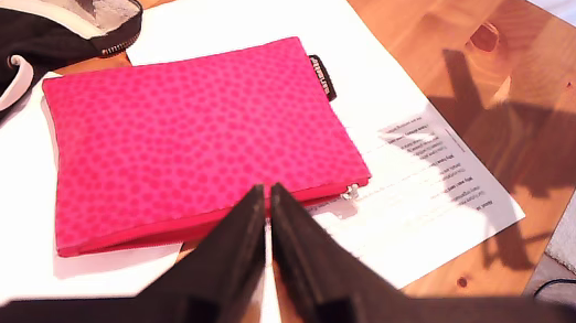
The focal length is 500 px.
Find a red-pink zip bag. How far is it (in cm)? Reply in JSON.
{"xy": [166, 142], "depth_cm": 31.9}
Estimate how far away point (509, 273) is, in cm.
33.5
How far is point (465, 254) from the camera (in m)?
0.34
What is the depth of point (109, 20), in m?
0.42
